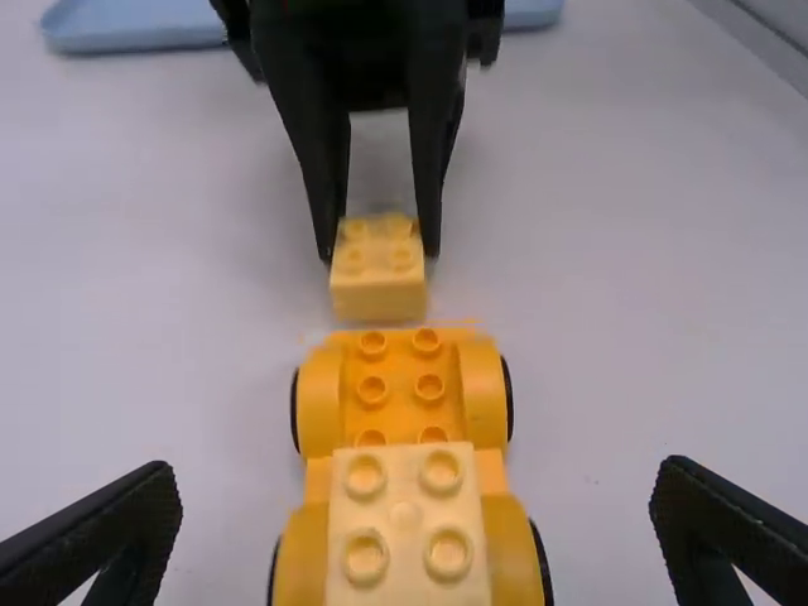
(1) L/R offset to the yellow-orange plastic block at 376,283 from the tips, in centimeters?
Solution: 1.3 centimeters left
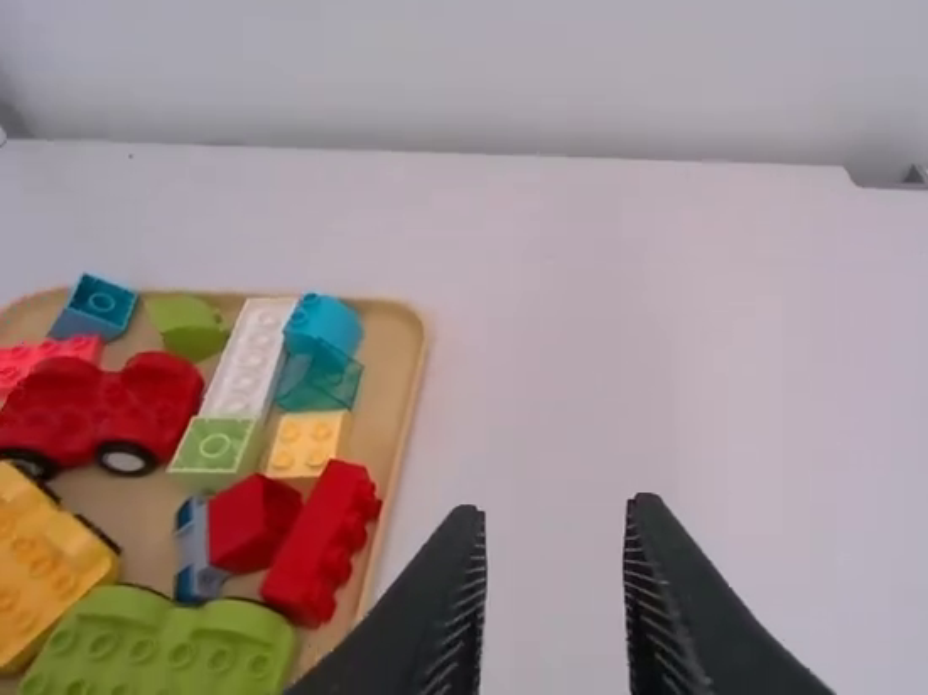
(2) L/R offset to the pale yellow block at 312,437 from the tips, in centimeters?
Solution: 12.2 centimeters left
